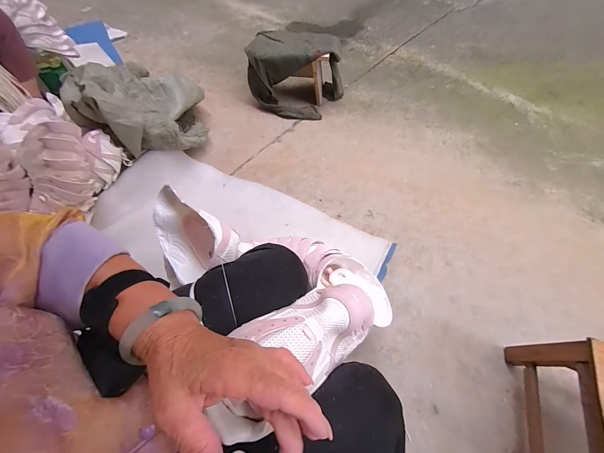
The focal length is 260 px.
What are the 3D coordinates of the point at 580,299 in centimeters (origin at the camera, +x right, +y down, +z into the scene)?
(83.8, 21.9, 77.9)

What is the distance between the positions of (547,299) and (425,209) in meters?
0.439

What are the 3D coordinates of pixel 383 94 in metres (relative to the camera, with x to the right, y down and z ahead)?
(0.407, -0.653, 1.286)

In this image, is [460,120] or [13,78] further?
[460,120]

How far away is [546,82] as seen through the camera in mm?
1365

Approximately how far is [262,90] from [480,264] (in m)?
1.108

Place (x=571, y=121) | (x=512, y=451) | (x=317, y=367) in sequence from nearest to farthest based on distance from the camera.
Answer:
(x=317, y=367), (x=512, y=451), (x=571, y=121)

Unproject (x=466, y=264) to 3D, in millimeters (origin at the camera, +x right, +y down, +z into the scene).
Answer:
(539, 124, 850)

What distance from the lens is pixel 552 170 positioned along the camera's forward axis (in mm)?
1039

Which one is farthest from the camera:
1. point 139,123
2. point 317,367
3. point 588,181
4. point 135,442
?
point 588,181

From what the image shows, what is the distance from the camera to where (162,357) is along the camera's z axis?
7.23 inches

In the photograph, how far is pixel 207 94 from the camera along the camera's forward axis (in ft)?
4.233

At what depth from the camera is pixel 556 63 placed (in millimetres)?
1416

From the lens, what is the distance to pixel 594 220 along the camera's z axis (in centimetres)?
93.8

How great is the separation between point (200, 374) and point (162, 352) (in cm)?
3.6

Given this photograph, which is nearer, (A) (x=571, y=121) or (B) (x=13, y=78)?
(B) (x=13, y=78)

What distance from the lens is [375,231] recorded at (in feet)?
2.977

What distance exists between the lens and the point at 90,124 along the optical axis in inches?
34.56

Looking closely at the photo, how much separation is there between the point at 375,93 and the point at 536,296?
42.19 inches

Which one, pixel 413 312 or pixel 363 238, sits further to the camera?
pixel 363 238

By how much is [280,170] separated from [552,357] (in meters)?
0.941

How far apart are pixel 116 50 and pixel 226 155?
1.164 metres

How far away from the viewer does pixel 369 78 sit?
54.78 inches
